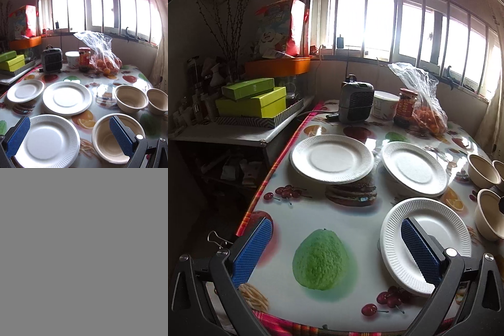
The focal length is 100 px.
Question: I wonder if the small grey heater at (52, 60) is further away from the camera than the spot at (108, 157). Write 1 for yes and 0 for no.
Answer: 1

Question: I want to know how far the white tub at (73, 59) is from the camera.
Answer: 552 millimeters

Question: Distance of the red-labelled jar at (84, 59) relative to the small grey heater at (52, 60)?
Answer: 173 millimeters

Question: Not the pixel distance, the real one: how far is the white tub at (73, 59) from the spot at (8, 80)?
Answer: 418 millimeters

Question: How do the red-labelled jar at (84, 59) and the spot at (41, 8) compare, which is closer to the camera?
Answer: The red-labelled jar at (84, 59)

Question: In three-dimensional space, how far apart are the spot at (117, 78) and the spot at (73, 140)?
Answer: 399 millimeters

